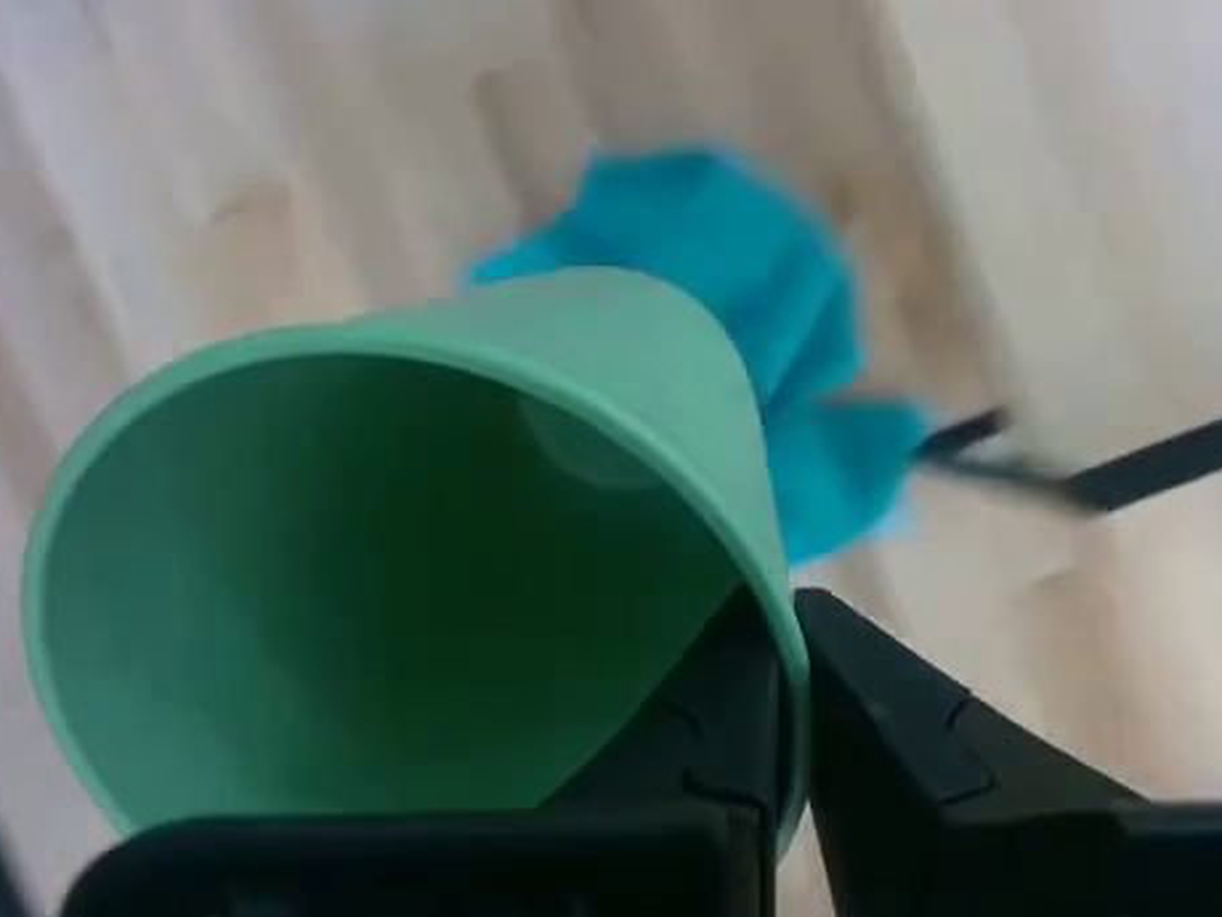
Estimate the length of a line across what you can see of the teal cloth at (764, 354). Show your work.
Physical size ≈ 17.6 cm
Endpoints: (578, 189), (904, 478)
Size in pixels = √((904 − 578)² + (478 − 189)²) = 436 px
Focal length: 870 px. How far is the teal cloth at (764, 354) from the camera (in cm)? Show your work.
Distance from the camera = focal length × physical size / size in pixels = 870 × 17.6 / 436 = 35.1 cm
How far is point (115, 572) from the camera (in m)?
0.099
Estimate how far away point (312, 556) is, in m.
0.132
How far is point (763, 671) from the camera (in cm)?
8.0
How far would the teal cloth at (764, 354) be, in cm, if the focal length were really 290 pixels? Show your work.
Distance from the camera = focal length × physical size / size in pixels = 290 × 17.6 / 436 = 11.7 cm
